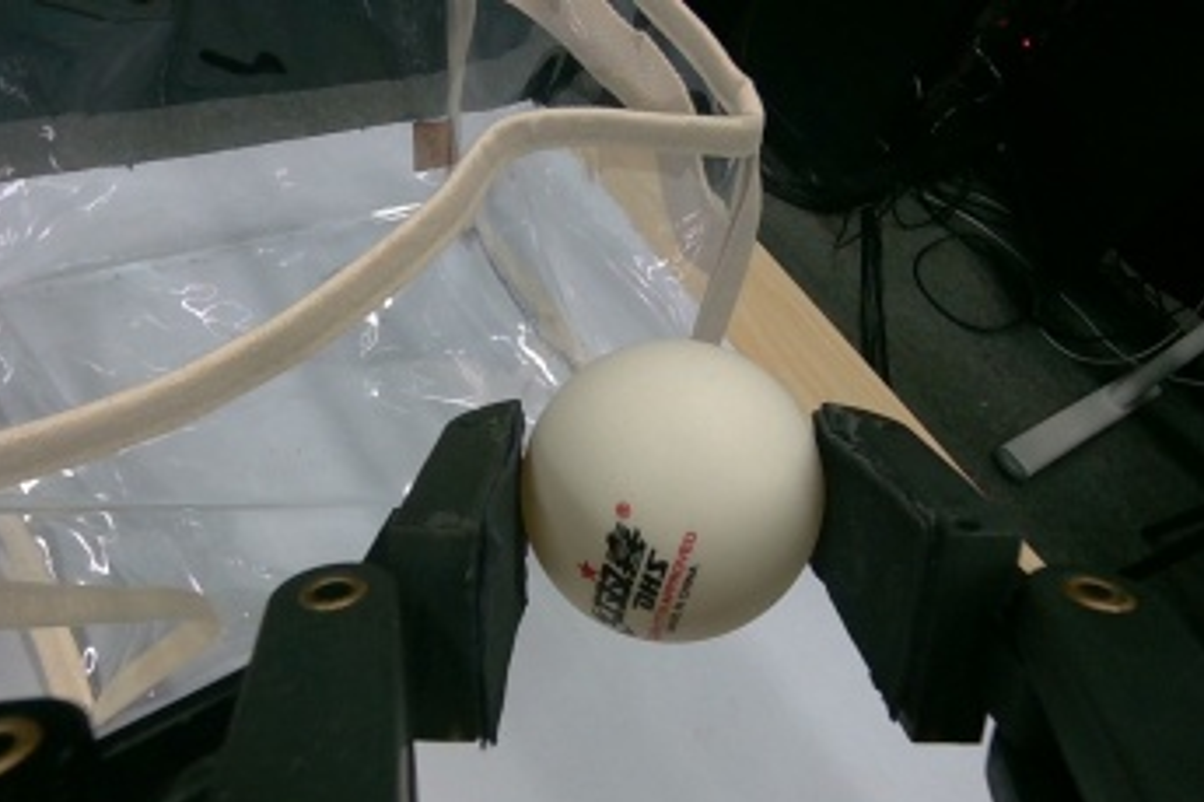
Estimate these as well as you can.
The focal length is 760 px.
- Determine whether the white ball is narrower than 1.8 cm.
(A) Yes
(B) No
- (B) No
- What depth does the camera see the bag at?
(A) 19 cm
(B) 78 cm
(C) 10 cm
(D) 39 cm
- (D) 39 cm
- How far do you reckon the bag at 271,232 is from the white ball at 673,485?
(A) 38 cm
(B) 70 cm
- (A) 38 cm
